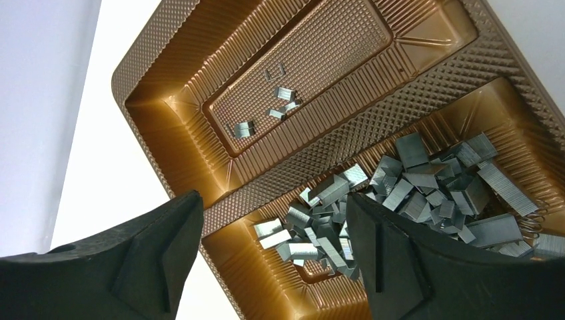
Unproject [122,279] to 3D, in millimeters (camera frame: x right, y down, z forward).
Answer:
(-41, 31, 75)

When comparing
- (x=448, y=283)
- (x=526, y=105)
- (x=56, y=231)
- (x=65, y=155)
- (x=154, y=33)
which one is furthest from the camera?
(x=56, y=231)

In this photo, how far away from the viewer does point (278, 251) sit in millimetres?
219

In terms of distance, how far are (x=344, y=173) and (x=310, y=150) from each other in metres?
0.044

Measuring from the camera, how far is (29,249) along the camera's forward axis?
0.431 metres

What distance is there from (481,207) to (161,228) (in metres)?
0.149

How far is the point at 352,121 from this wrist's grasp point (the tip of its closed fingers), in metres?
0.054

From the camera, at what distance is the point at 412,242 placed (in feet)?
0.266

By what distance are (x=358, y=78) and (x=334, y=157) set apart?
57 millimetres

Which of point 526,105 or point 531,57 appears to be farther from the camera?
point 531,57

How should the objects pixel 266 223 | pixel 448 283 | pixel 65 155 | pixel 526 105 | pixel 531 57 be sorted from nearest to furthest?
1. pixel 448 283
2. pixel 526 105
3. pixel 531 57
4. pixel 266 223
5. pixel 65 155

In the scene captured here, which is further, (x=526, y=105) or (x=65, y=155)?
(x=65, y=155)

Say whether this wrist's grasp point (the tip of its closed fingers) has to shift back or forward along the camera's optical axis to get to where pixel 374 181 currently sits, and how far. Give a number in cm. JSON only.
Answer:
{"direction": "forward", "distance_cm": 2.1}

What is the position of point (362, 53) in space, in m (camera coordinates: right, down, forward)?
(0.047, -0.061, 0.167)

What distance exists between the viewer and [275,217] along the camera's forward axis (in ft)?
0.718

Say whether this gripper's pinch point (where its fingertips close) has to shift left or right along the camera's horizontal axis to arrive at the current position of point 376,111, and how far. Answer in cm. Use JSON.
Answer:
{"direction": "right", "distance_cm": 4.5}

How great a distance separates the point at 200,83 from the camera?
0.226 metres

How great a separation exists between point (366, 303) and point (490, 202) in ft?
0.334

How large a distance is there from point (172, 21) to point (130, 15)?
0.111 meters

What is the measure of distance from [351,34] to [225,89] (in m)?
0.100

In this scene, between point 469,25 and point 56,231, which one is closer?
point 469,25

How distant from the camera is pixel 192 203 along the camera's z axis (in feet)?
0.440

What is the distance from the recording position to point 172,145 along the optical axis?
0.224m

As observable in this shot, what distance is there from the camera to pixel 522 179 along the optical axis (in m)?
0.138

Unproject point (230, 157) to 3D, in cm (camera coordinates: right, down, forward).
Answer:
(-3.9, -0.2, 23.0)

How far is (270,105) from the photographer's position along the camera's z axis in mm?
206

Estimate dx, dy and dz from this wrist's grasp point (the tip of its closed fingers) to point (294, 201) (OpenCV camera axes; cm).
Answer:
(1.3, 1.1, 5.5)
